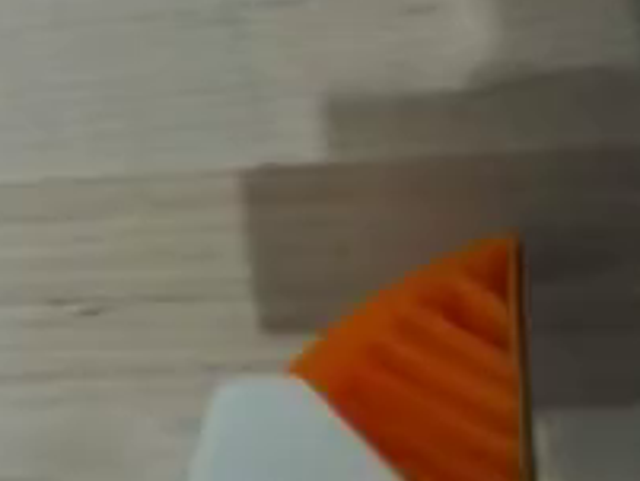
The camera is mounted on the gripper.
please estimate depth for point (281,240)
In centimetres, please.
Roughly 16 cm.
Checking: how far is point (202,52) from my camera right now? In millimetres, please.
Close to 148 mm.
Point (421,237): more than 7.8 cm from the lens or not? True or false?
true
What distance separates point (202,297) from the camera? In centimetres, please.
I'd estimate 16 cm.
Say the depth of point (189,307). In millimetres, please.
165 mm from the camera.
